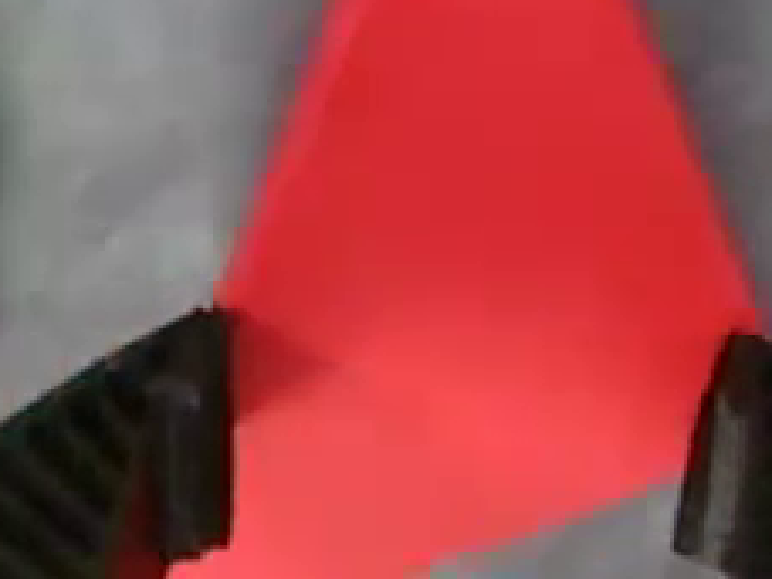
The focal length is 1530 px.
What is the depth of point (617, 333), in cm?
11.9
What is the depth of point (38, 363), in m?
0.128
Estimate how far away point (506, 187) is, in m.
0.113
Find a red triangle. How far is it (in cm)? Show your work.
Position in the image: (482, 289)
Edge pixels: (278, 140), (753, 328)
Span in the image = sqrt((753 - 278)**2 + (328 - 140)**2) = 511 px
True span ~ 4.0 cm
Depth = focal length * true span / span in the image = 1530 * 4.0 / 511 = 12.0 cm
